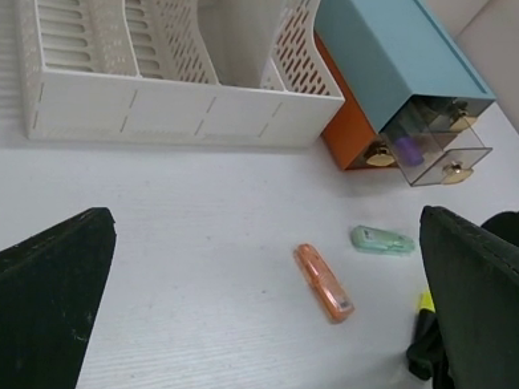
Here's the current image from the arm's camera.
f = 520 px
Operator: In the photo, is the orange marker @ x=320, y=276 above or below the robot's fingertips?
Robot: Below.
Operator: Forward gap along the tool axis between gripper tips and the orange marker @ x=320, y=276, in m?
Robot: 0.157
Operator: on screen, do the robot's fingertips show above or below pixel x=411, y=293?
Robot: Above.
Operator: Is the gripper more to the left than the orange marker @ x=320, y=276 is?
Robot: Yep.
